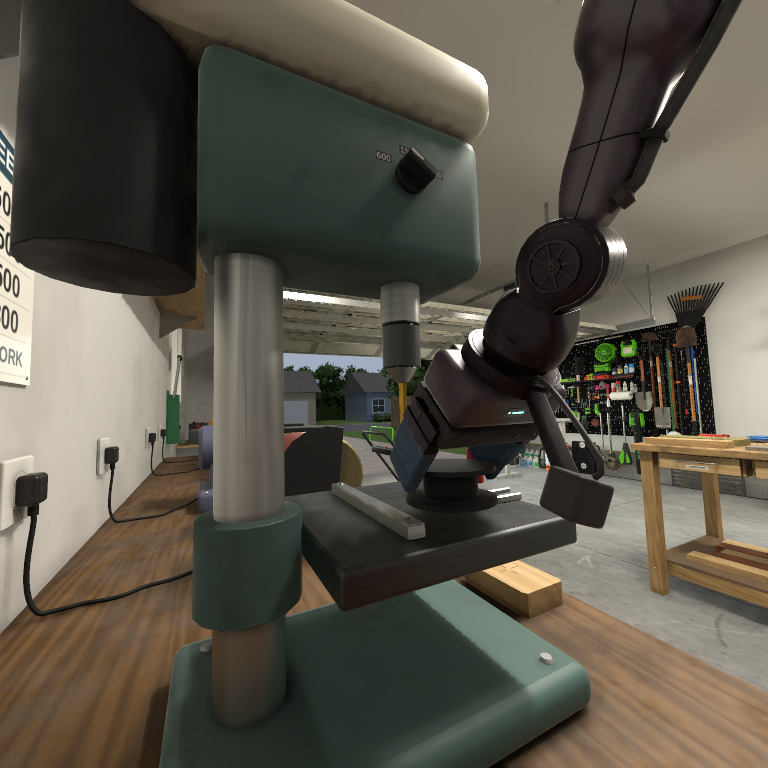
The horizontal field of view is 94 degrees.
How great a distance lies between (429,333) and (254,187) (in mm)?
4967

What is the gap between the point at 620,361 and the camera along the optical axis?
550.2cm

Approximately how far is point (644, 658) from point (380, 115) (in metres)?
0.587

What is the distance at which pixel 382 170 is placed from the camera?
30.8 centimetres

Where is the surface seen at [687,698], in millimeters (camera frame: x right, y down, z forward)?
(268, 278, 313)

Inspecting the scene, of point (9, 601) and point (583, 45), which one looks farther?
point (9, 601)

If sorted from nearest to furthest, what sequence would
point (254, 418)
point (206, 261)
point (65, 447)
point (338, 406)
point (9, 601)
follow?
point (254, 418), point (206, 261), point (9, 601), point (65, 447), point (338, 406)

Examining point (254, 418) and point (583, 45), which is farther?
point (254, 418)

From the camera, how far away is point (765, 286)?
409.6 cm

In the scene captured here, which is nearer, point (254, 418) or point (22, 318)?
point (254, 418)

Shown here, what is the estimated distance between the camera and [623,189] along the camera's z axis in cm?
17.5

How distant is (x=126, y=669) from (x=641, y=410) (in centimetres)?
634.3

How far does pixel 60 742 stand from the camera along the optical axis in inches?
11.33

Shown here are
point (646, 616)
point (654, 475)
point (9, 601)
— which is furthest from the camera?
point (654, 475)

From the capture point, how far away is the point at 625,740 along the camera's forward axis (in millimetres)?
276

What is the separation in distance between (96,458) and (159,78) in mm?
865

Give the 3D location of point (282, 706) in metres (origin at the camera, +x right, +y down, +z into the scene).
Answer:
(-0.079, 0.250, 0.275)

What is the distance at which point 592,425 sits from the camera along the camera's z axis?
589.3cm

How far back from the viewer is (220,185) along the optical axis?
0.248m

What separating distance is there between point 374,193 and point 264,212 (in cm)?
9.8

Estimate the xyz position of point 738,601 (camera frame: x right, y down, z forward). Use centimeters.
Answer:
(204.6, 125.5, 204.5)

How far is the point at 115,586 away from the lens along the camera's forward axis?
551 mm

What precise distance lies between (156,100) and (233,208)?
89 millimetres
